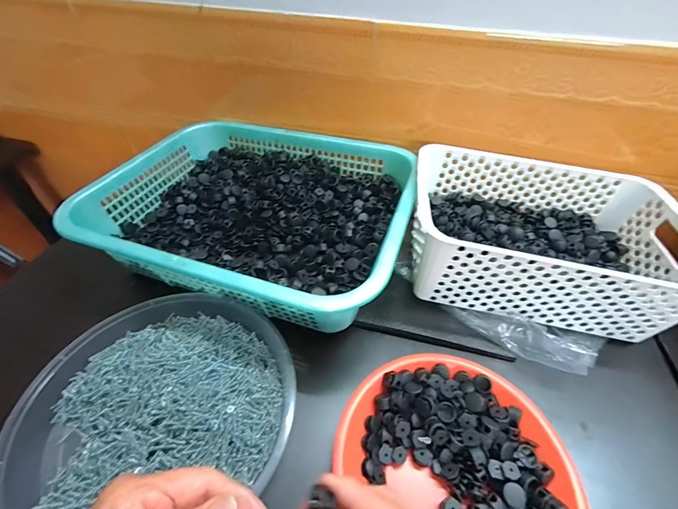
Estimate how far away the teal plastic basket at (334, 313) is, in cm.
42.9
